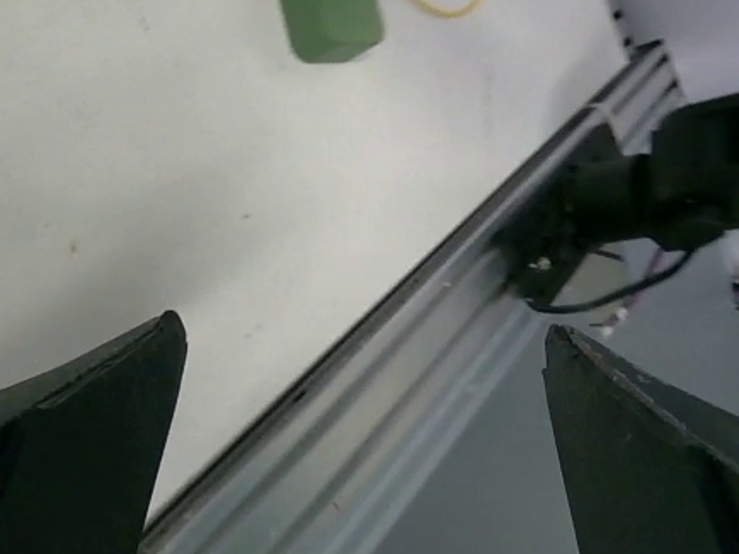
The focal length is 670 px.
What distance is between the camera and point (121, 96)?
0.951 ft

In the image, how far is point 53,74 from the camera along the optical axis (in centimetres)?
27.1

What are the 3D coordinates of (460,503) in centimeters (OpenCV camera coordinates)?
(5.5, 13.7, 40.5)

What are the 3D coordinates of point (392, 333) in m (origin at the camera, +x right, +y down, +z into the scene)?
(0.013, 0.032, 0.384)

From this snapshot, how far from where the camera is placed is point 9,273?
25.5 cm

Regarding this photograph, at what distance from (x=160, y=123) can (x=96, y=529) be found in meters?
0.23

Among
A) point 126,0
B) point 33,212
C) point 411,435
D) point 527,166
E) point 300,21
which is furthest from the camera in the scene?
point 527,166

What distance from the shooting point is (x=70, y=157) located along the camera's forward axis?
27.3 centimetres

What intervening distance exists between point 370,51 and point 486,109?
11.2cm

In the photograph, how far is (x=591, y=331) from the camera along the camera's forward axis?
1.724 ft

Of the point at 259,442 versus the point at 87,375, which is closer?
the point at 87,375

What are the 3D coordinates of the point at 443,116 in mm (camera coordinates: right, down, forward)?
(49, -106, 436)

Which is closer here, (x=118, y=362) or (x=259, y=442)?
(x=118, y=362)

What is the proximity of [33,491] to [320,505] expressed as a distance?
0.26 m

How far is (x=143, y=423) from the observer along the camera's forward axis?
12.9cm

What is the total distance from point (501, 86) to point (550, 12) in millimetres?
116

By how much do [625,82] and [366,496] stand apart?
1.533ft

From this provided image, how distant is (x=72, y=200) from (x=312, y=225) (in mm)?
122

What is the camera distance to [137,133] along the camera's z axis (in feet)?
0.96

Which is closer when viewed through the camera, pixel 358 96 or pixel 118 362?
pixel 118 362

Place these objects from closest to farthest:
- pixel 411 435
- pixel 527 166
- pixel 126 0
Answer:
pixel 126 0, pixel 411 435, pixel 527 166

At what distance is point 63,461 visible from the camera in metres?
0.10

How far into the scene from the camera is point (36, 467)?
91mm
